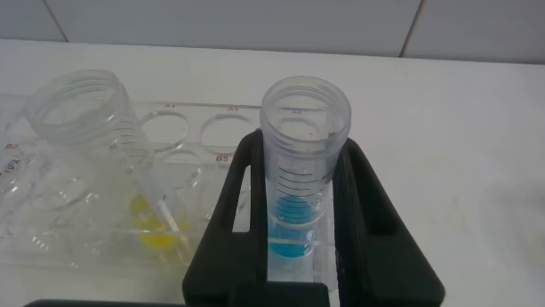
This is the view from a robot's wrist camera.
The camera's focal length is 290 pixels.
point (413, 13) minus point (464, 245) depth (centimeters) ... 10.9
larger camera distance point (32, 210) or point (257, 44) ... point (257, 44)
point (328, 271) camera distance (centimeters) ... 17.7
depth of point (355, 75) (centimeters) ... 31.4
camera range to point (398, 16) (centimeters) ... 30.4
distance from point (32, 210) to point (398, 16) (centimeters) ... 36.8
point-to-point distance point (257, 44)–point (355, 75) (centimeters) ... 11.8
